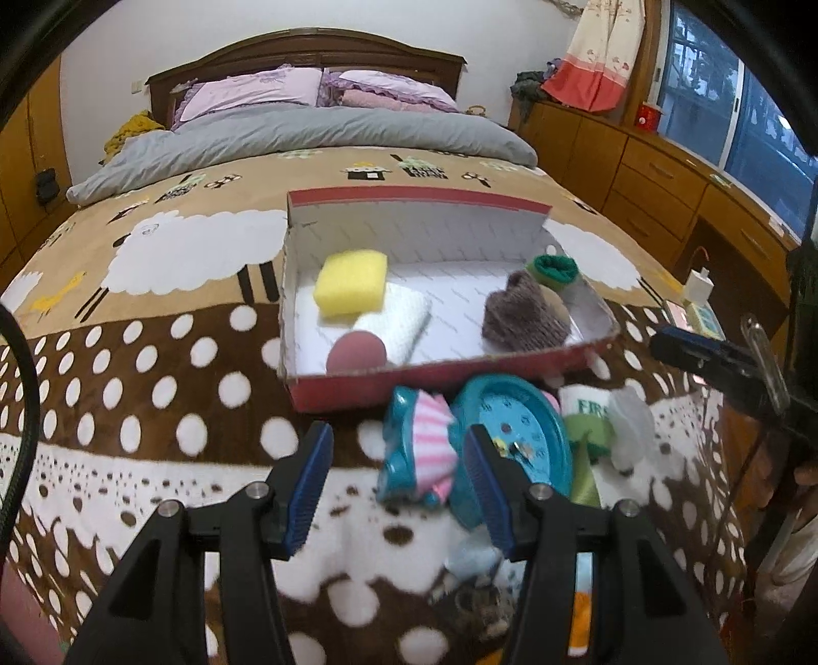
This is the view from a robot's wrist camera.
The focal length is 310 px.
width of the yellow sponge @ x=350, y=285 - 5.9 centimeters.
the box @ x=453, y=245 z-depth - 32.0 centimeters.
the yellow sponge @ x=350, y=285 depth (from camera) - 24.7 centimeters.
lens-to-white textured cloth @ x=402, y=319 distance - 24.7 centimeters.
